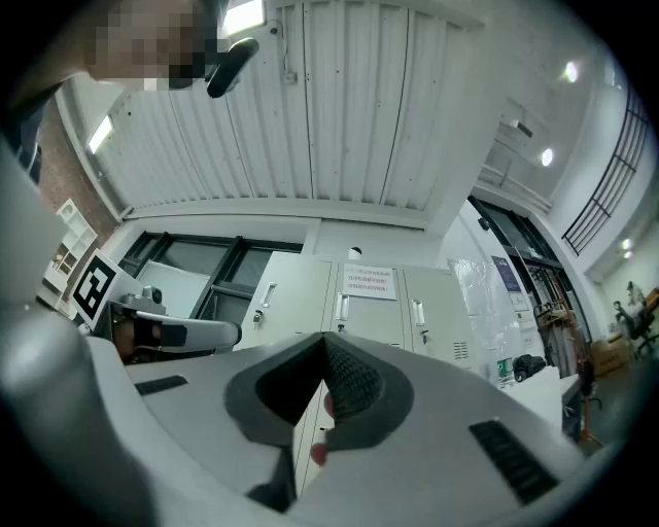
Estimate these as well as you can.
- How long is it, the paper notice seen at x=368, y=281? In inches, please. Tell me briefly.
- The longest side of the paper notice seen at x=368, y=281 is approximately 8.5 inches.
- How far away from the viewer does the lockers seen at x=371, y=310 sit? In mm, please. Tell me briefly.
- The range from the camera to the lockers seen at x=371, y=310 is 546 millimeters.
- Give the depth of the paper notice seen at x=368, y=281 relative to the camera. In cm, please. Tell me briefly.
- The depth of the paper notice seen at x=368, y=281 is 62.1 centimeters.
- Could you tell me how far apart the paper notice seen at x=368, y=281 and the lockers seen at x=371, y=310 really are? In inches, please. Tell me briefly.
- The paper notice seen at x=368, y=281 and the lockers seen at x=371, y=310 are 4.8 inches apart.
